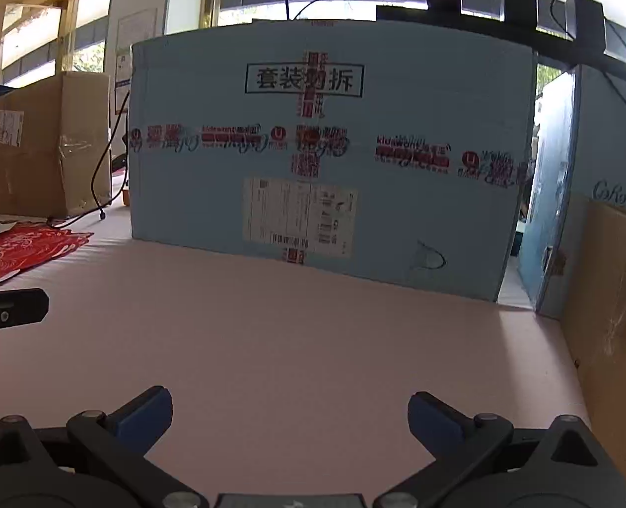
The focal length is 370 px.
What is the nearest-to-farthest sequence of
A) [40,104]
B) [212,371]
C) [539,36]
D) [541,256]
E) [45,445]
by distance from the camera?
[45,445]
[212,371]
[539,36]
[541,256]
[40,104]

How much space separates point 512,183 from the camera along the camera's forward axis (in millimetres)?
324

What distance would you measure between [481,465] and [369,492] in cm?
10.8

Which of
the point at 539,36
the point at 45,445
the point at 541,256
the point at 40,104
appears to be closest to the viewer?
the point at 45,445

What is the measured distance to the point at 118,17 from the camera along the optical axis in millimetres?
1679

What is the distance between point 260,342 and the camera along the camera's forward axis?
263 mm

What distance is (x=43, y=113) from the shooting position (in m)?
0.52

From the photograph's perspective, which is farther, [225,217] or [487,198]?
[225,217]

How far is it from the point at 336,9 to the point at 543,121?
3.17 metres

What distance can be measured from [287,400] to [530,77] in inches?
14.10

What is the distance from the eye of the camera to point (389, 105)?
0.34m

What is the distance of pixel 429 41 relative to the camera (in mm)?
311

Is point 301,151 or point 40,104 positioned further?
point 40,104

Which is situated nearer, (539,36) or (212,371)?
(212,371)

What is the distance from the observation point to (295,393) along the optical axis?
21.3cm

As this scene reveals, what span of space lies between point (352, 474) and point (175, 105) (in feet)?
1.39

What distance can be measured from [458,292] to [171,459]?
320 mm

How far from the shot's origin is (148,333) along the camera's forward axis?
10.20 inches

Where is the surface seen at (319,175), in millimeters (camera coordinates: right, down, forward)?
(8, -82, 383)

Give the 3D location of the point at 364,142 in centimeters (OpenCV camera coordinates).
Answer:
(5.2, -11.3, 36.0)

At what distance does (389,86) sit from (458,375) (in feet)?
0.89

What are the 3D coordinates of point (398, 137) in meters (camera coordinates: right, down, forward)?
(0.085, -0.117, 0.349)

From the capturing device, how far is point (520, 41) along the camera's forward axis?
292 mm
